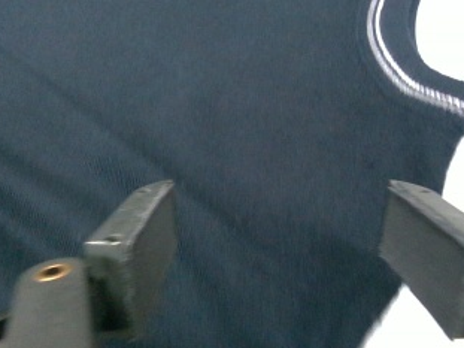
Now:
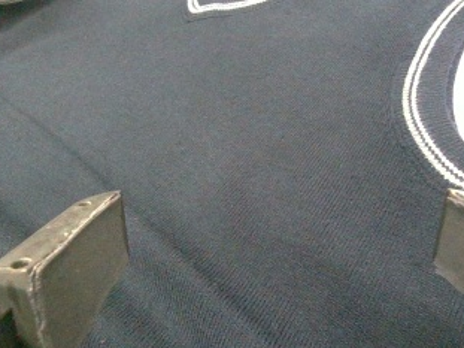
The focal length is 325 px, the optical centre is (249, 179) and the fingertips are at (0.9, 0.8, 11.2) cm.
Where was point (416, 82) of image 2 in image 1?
[380, 6]
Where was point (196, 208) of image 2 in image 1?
[165, 122]
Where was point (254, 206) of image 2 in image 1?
[222, 120]
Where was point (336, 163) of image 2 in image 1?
[300, 80]
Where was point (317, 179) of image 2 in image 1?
[281, 95]
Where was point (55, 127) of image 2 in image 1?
[22, 55]
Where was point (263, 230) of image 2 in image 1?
[229, 139]
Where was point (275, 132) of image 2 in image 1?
[243, 53]
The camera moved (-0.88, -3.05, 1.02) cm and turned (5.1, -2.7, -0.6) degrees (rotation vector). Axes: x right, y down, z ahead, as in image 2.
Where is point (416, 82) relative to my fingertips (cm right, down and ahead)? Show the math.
Same point in image 1: (380, 6)
Lens distortion: small
With the camera's turn undone = (380, 6) rotated by (-5.1, 2.7, 0.6) degrees = (394, 40)
Disparity in y = 40 - 82 = -42 px
Pixels from centre = 40 - 179 = -139 px
Depth = (focal length · move down - pixels from centre · move ahead) / disparity = (325 · (-3.05) - (-139) · 1.02) / (-42) = (-991.25 - (-141.78)) / (-42) = -849.47 / (-42) = 20.2 cm
Right of the camera = (x - centre x) · depth / focal length = (416 - 249) · 20.2 / 325 = 10.4 cm
Down from the camera = (y - centre y) · depth / focal length = (82 - 179) · 20.2 / 325 = -6.0 cm
From the fingertips = (right, down, depth) - fingertips = (10.4, -6.0, 20.2) - (0.9, 0.8, 11.2) = (9.5, -6.8, 9.0) cm
Would the fingertips close on that exact spot? no
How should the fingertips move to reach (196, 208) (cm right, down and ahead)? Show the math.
Same point in image 1: (165, 122)
Lens distortion: small
With the camera's turn undone = (165, 122) rotated by (-5.1, 2.7, 0.6) degrees = (182, 151)
Disparity in y = 151 - 208 = -57 px
Pixels from centre = 151 - 179 = -28 px
Depth = (focal length · move down - pixels from centre · move ahead) / disparity = (325 · (-3.05) - (-28) · 1.02) / (-57) = (-991.25 - (-28.56)) / (-57) = -962.69 / (-57) = 16.9 cm
Right of the camera = (x - centre x) · depth / focal length = (196 - 249) · 16.9 / 325 = -2.8 cm
Down from the camera = (y - centre y) · depth / focal length = (208 - 179) · 16.9 / 325 = 1.5 cm
From the fingertips = (right, down, depth) - fingertips = (-2.8, 1.5, 16.9) - (0.9, 0.8, 11.2) = (-3.7, 0.7, 5.7) cm
Would the fingertips close on that exact spot? no
